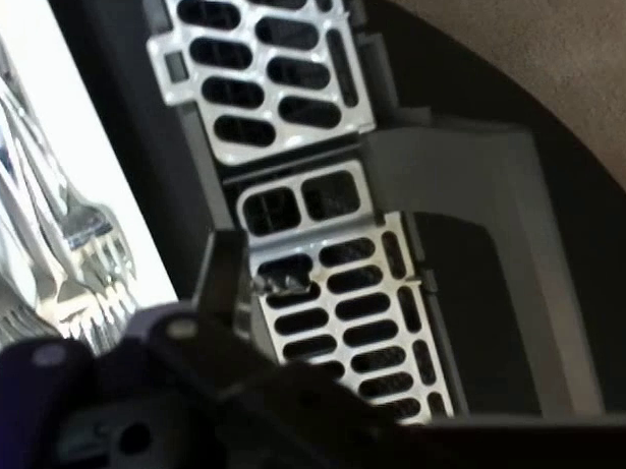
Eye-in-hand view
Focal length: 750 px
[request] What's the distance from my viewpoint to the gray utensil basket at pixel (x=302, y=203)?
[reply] 30.5 centimeters
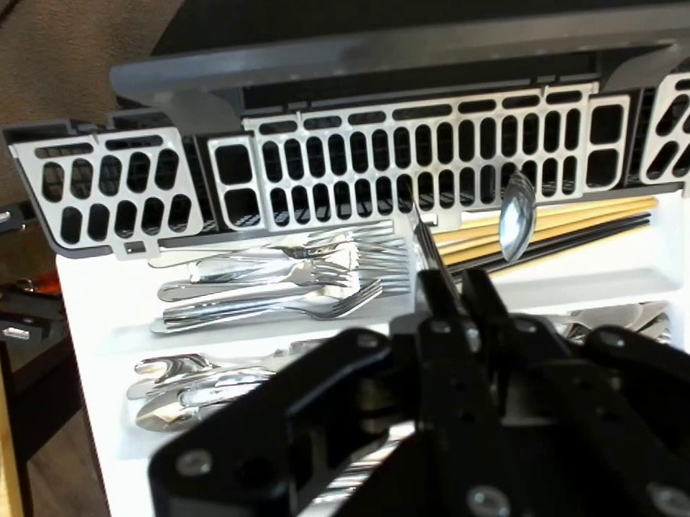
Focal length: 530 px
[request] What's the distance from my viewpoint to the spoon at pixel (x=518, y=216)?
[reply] 27.8 centimeters
